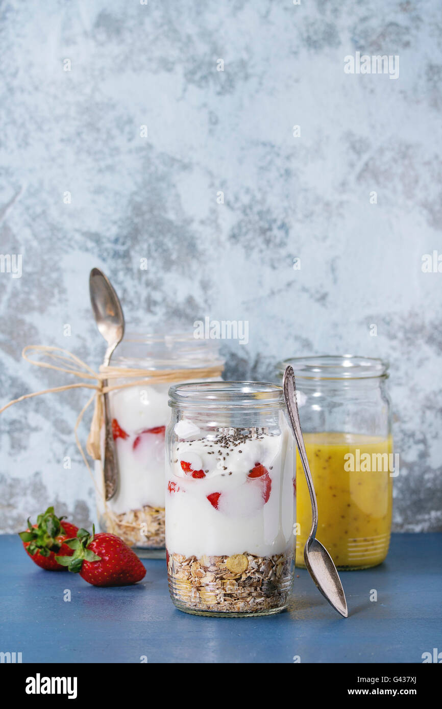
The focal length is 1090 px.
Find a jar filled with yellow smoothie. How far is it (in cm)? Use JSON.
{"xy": [346, 457], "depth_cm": 64.4}
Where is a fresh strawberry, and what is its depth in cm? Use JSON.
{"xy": [103, 559], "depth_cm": 59.9}
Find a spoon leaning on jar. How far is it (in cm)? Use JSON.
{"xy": [312, 545], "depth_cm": 58.4}
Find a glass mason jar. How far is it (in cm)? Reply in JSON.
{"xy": [230, 498], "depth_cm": 55.4}
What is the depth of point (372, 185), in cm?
72.0
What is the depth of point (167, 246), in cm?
72.0
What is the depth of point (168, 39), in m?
0.712
